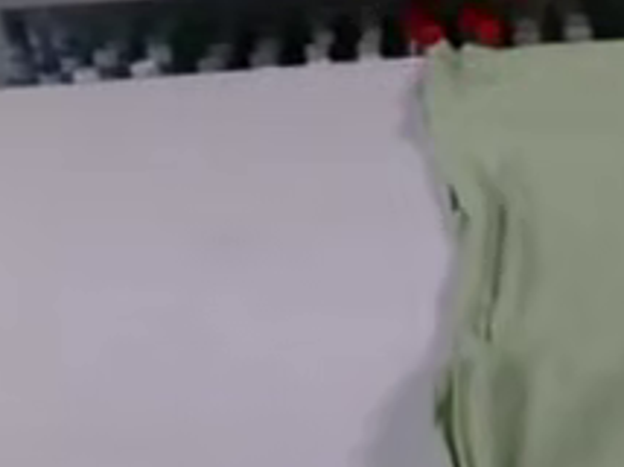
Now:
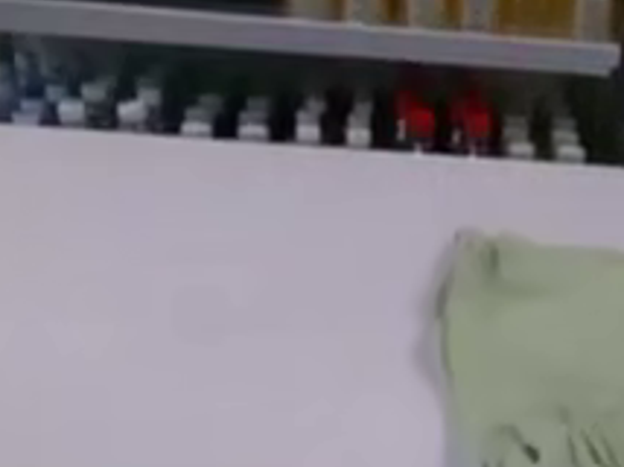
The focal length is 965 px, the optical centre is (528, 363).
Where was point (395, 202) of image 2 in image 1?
[392, 111]
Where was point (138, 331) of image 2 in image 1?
[152, 264]
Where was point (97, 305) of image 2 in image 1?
[112, 246]
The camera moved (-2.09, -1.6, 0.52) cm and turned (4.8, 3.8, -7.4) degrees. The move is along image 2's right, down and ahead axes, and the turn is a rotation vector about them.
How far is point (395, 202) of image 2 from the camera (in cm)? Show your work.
In image 1: (392, 111)
Lens distortion: small
With the camera's turn undone = (392, 111) rotated by (-4.8, -3.8, 7.4) degrees = (358, 174)
Disparity in x = 358 − 395 = -37 px
Pixels from centre = 358 − 528 = -170 px
Depth = (focal length × move right − pixels from centre × move ahead) / disparity = (965 × (-2.09) − (-170) × 0.52) / (-37) = (-2016.85 − (-88.4)) / (-37) = -1928.45 / (-37) = 52.1 cm
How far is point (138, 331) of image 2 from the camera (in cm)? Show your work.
In image 1: (152, 264)
Lens distortion: small
With the camera's turn undone = (152, 264) rotated by (-4.8, -3.8, 7.4) degrees = (91, 291)
Disparity in x = 91 − 138 = -47 px
Pixels from centre = 91 − 528 = -437 px
Depth = (focal length × move right − pixels from centre × move ahead) / disparity = (965 × (-2.09) − (-437) × 0.52) / (-47) = (-2016.85 − (-227.24)) / (-47) = -1789.61 / (-47) = 38.1 cm
